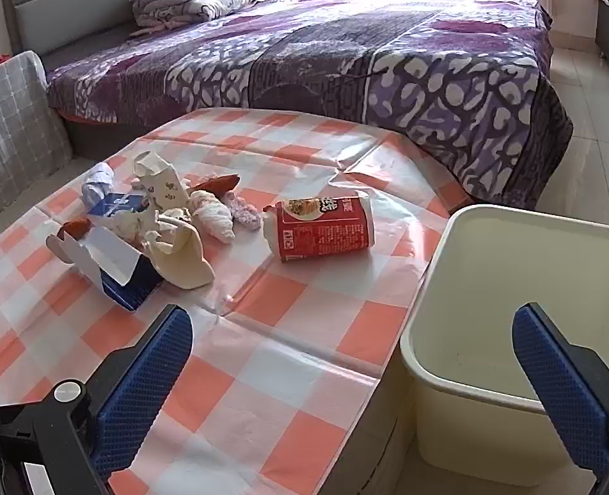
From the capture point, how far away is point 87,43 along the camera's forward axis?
5.344ft

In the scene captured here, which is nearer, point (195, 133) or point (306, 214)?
point (306, 214)

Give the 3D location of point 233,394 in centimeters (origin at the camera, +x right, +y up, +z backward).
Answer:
(-5.5, -11.0, -27.9)

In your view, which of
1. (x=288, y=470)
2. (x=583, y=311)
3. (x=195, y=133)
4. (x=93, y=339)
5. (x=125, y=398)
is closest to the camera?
(x=125, y=398)

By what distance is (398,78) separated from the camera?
0.588 m

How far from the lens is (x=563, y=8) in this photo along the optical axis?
5.468 ft

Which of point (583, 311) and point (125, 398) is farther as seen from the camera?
point (583, 311)

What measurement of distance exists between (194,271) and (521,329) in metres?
0.313

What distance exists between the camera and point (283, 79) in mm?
701

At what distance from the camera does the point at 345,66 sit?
2.087 ft

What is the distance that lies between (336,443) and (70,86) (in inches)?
57.94

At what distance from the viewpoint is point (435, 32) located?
0.689 meters

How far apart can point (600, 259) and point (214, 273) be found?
0.400 metres

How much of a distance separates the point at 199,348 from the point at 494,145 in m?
0.475

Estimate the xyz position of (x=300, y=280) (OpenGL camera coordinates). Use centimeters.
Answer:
(-0.4, -3.0, -35.9)

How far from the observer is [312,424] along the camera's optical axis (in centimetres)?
25.1

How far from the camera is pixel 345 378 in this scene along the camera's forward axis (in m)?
0.274

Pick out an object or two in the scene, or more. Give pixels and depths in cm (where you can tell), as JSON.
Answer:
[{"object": "carton", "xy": [112, 259], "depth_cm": 37.9}, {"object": "cream bin", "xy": [540, 294]}, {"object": "purple cover", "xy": [355, 64], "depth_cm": 62.7}, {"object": "red cup", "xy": [323, 227], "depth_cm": 35.4}]
